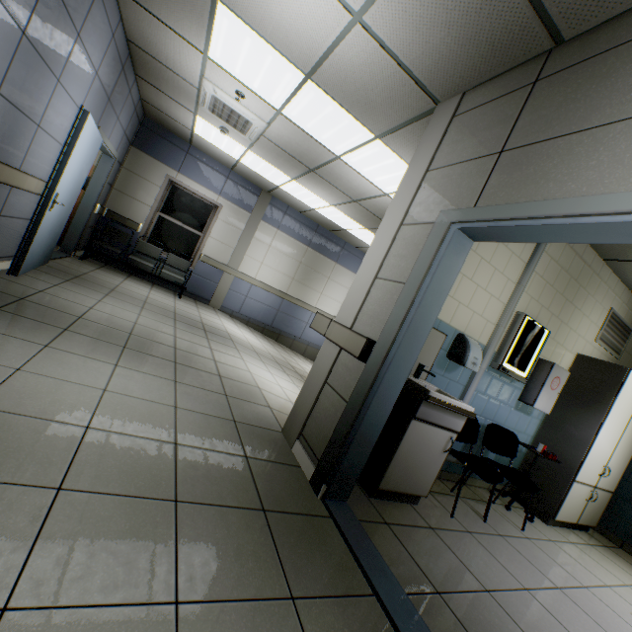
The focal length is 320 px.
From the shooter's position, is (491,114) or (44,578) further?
(491,114)

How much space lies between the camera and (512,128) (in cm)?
203

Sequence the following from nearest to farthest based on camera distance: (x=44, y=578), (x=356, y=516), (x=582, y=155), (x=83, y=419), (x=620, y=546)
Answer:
(x=44, y=578)
(x=582, y=155)
(x=83, y=419)
(x=356, y=516)
(x=620, y=546)

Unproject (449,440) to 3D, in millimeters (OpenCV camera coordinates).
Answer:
(1145, 1069, 2703)

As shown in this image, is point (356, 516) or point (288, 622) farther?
point (356, 516)

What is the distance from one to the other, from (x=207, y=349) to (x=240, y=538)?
313 cm

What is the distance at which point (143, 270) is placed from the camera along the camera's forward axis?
697 cm

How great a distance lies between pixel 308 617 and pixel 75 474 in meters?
1.22

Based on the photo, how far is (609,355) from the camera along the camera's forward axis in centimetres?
465

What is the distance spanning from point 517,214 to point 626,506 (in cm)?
529

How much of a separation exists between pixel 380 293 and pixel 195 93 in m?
4.53

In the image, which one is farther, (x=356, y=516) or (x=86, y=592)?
(x=356, y=516)

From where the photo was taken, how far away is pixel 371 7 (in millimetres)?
2260

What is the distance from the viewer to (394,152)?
3.88m

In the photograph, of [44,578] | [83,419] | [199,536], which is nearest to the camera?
[44,578]

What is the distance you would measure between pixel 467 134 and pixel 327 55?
1.54 metres

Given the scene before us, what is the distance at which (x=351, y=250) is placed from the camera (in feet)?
31.2

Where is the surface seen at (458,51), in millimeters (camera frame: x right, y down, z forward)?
(1030, -1907, 2281)

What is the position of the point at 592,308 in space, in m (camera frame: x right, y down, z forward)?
(3.66, -0.10, 4.19)

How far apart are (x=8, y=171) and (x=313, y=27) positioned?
118 inches

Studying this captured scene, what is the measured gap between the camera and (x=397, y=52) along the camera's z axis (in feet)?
8.26

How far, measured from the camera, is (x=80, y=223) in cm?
610

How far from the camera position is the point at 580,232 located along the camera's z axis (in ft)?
5.01
